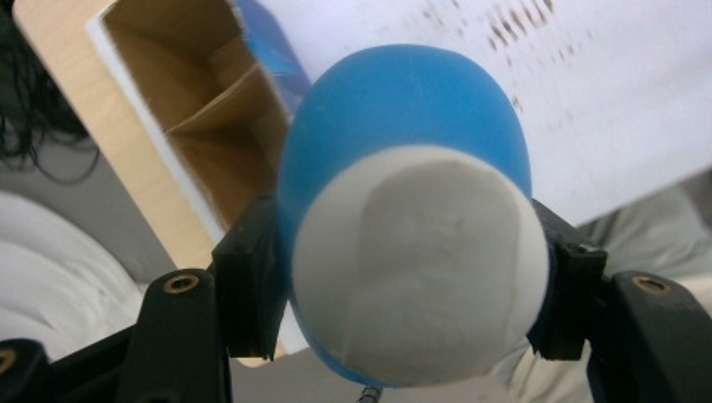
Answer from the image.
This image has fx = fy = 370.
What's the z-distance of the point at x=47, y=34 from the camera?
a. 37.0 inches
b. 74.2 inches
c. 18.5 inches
c

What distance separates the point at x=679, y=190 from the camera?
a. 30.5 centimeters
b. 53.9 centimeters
b

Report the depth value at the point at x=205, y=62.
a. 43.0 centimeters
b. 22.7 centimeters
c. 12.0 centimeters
a

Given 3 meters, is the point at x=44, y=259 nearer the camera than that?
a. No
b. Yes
b

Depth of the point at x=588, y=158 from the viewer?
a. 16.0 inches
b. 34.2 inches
a

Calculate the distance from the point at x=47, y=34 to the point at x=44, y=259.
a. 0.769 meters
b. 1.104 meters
b

